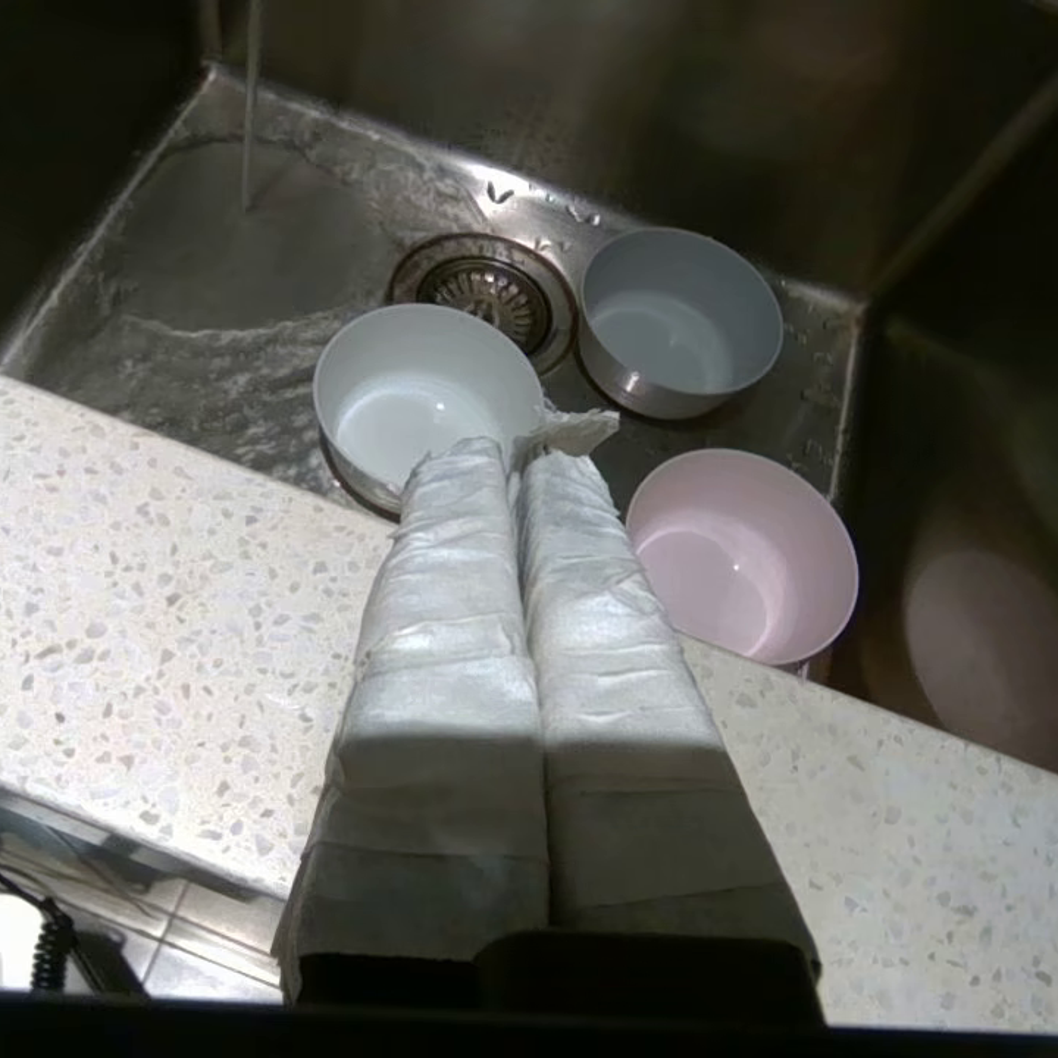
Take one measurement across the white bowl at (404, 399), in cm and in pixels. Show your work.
Actual size ≈ 11.9 cm
Edge pixels: (327, 440), (511, 343)
Size in the image = √((511 - 327)² + (440 - 343)²) = 208 px
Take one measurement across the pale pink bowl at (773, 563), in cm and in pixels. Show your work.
Actual size ≈ 13.1 cm
Edge pixels: (629, 509), (856, 595)
Size in the image = √((856 - 629)² + (595 - 509)²) = 243 px
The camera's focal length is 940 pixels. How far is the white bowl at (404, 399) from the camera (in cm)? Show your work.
Distance = focal length · actual size / size in the image = 940 · 11.9 / 208 = 53.8 cm
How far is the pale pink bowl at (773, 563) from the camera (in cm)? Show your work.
Distance = focal length · actual size / size in the image = 940 · 13.1 / 243 = 50.7 cm
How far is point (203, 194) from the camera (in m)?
0.601
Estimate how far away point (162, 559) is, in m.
0.234
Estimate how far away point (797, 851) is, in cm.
22.5
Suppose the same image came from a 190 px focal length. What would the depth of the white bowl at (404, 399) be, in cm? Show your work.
Distance = focal length · actual size / size in the image = 190 · 11.9 / 208 = 10.9 cm
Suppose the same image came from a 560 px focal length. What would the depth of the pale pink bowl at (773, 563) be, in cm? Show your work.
Distance = focal length · actual size / size in the image = 560 · 13.1 / 243 = 30.2 cm
